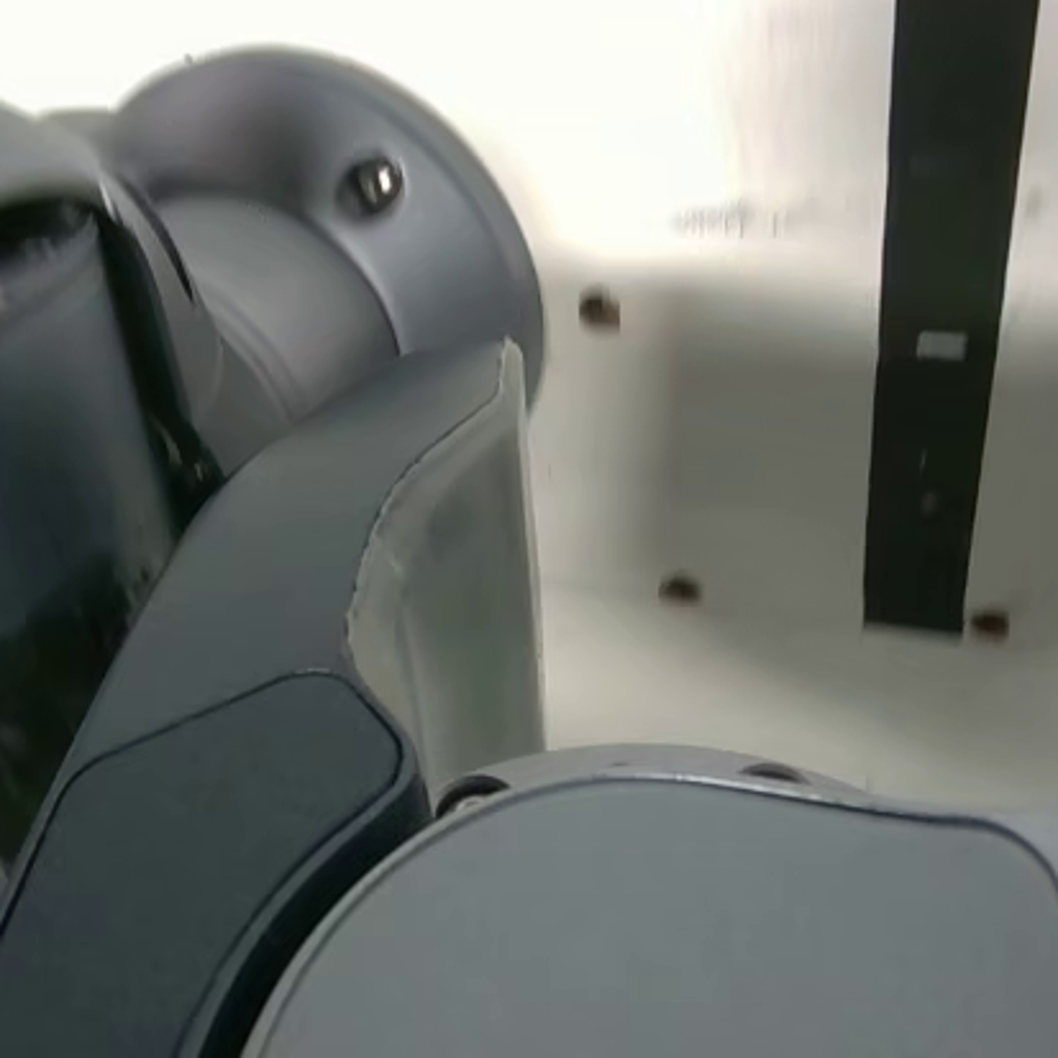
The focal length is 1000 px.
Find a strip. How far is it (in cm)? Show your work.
Location: (951, 213)
Edges: (885, 218), (1010, 233)
Span in the image = √((1010 - 885)² + (233 - 218)²) = 126 px
Physical span ≈ 2.0 cm
Depth = focal length × physical span / span in the image = 1000 × 2.0 / 126 = 15.9 cm
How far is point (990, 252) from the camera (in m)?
0.167
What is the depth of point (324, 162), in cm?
18.2
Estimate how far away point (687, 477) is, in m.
0.212
